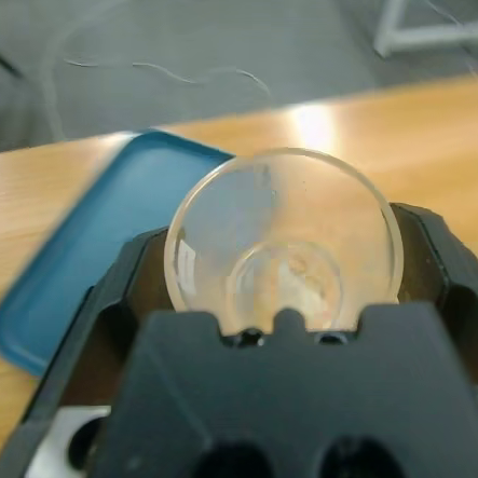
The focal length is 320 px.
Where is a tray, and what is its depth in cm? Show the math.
Location: (98, 235)
Edges: (1, 354), (186, 140)
Span in pixels = sqrt((186 - 1)**2 + (354 - 140)**2) = 283 px
Real span ~ 24.0 cm
Distance = focal length * real span / span in pixels = 320 * 24.0 / 283 = 27.1 cm
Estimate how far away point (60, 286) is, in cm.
26.5
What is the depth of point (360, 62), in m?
1.588
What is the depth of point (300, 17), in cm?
172.7
